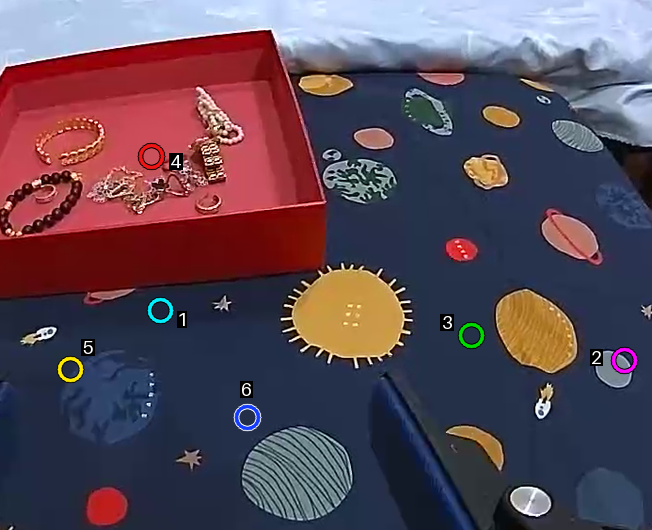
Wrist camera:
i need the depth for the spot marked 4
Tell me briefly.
It's about 41.8 centimetres away.

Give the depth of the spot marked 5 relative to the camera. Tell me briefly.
28.3 centimetres.

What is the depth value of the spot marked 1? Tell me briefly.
I'd estimate 31.5 centimetres.

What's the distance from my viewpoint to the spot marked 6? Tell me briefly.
27.3 centimetres.

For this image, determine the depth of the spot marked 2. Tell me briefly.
That's 30.3 centimetres.

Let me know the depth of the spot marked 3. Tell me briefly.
Depth: 31.3 centimetres.

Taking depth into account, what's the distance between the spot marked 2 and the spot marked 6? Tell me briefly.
~21.4 centimetres

